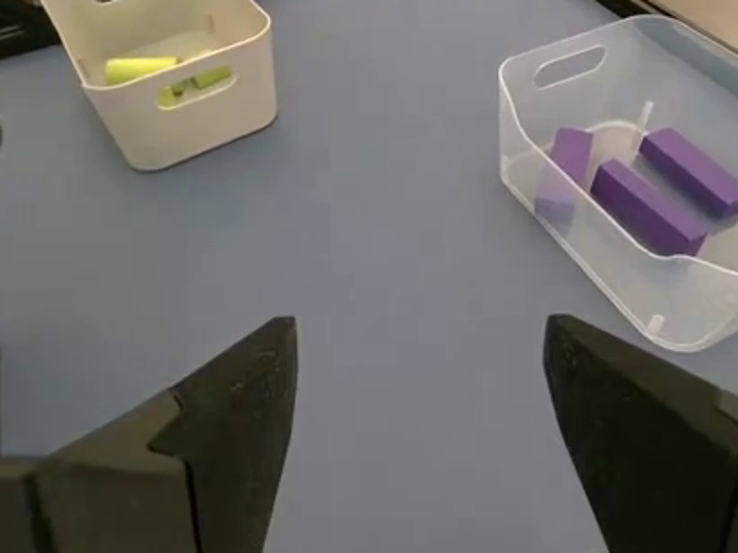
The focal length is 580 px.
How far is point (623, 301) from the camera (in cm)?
32.5
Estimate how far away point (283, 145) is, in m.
0.445
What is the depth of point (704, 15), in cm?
205.0
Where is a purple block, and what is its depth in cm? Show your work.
Position in the image: (690, 170)
Opposite edges: (680, 190), (709, 155)
Apparent size = sqrt((709 - 680)**2 + (190 - 155)**2) = 45 px
Actual size ~ 3.0 cm
Distance from the camera = focal length * actual size / apparent size = 580 * 3.0 / 45 = 38.7 cm
